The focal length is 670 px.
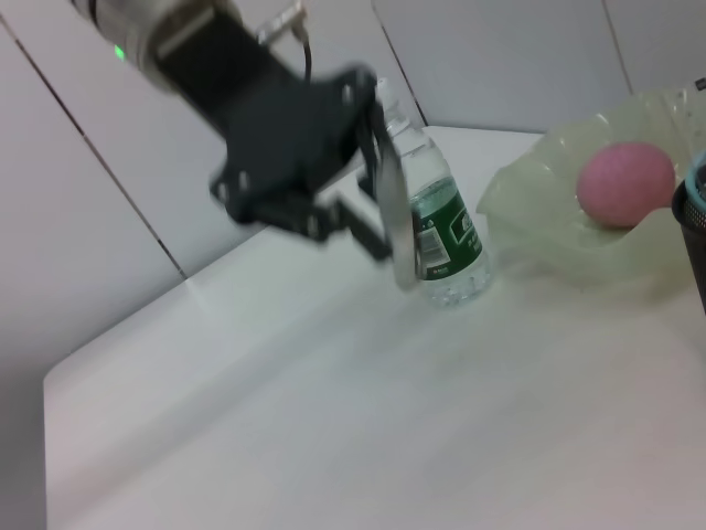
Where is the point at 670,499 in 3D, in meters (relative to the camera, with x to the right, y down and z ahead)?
(0.141, 0.106, 0.308)

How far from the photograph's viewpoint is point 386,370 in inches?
19.42

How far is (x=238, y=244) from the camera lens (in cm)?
89.7

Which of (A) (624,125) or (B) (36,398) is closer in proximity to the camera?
(A) (624,125)

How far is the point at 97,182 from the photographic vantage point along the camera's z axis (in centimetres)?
80.1

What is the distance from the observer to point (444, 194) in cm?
48.4

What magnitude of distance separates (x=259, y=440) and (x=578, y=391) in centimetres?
23.2

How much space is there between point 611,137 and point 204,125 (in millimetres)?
496

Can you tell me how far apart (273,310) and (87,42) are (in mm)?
382

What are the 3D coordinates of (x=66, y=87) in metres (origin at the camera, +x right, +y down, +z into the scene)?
(-0.333, -0.203, 0.765)

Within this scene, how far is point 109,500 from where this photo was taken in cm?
51.4

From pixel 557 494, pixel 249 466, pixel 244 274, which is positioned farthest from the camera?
pixel 244 274

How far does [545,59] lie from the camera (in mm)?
662

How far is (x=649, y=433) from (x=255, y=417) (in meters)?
0.290

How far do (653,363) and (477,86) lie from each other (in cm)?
49.4

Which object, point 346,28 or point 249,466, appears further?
point 346,28

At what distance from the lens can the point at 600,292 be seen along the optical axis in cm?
45.7

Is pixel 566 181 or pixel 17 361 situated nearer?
pixel 566 181

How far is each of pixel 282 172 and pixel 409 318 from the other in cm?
24.2

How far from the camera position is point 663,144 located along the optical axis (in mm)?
537

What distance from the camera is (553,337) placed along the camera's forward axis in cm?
44.0

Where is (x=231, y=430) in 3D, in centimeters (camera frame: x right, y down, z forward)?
(-10.0, 12.7, 52.2)

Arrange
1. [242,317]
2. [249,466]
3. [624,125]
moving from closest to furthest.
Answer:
1. [249,466]
2. [624,125]
3. [242,317]
